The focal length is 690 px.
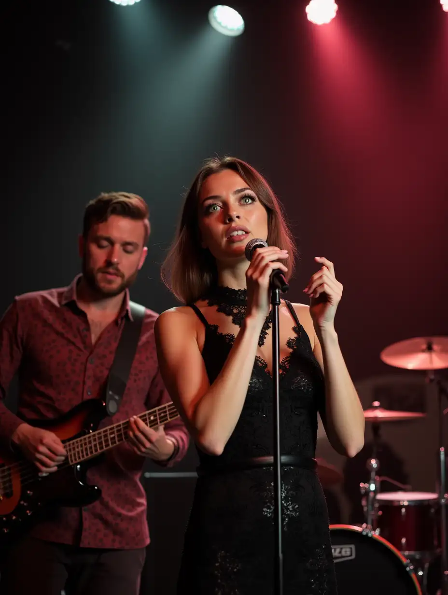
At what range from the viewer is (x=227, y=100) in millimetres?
4746

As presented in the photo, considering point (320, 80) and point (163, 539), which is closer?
point (163, 539)

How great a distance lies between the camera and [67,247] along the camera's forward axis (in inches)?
173

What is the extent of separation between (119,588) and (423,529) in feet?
7.70

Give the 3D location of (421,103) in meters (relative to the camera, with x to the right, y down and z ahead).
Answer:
(1.36, -1.34, 4.77)

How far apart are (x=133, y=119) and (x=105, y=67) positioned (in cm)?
38

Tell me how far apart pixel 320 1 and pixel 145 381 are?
10.1 feet

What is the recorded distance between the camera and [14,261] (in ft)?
14.0

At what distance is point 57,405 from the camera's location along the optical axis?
2771mm

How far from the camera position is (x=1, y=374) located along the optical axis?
113 inches

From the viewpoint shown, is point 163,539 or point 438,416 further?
point 438,416

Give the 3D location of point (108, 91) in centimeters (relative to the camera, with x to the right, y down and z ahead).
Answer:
(-76, -136, 459)

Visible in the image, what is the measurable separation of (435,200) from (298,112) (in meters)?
1.14

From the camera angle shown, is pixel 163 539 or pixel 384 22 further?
pixel 384 22

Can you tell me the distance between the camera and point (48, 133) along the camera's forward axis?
4445mm

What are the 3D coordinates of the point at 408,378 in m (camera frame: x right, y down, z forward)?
(1.30, 0.57, 4.88)

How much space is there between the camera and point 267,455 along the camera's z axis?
1.56 m

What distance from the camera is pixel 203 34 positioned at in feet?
15.6

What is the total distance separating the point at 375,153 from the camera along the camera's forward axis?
189 inches

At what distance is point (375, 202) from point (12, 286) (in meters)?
2.50

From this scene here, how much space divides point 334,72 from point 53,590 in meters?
3.74
